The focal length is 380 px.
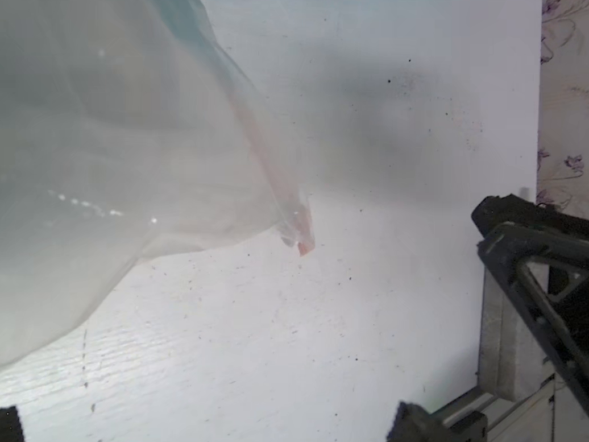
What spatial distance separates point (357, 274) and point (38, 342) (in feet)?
0.740

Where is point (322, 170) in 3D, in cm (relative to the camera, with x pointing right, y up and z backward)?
(1.6, 3.3, -27.6)

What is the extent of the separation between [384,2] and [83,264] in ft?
0.935

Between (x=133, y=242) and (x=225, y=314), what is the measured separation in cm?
7.3

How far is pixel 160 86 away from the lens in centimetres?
18.6

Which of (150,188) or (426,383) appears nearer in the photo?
(150,188)

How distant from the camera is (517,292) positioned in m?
0.180

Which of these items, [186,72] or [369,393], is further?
[369,393]

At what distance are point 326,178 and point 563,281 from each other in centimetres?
13.4

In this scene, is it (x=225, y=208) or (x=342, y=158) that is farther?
(x=342, y=158)

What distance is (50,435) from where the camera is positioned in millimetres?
160

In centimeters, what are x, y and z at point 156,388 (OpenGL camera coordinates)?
(-7.5, -8.5, -19.7)

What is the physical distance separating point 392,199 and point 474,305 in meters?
0.184

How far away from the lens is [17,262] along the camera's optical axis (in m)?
0.145

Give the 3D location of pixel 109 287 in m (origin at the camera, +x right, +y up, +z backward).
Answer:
(-0.091, -0.031, -0.175)

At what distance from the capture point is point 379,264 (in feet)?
1.083

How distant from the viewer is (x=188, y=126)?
0.200 meters

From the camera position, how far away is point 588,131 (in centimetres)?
58.3

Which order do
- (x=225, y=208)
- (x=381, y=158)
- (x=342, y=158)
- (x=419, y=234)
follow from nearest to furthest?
(x=225, y=208) → (x=342, y=158) → (x=381, y=158) → (x=419, y=234)

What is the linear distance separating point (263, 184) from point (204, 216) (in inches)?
1.82

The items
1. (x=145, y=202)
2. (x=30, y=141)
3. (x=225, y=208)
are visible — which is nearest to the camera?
(x=30, y=141)

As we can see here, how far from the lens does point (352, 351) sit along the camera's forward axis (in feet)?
1.031

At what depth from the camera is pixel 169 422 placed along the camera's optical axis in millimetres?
205
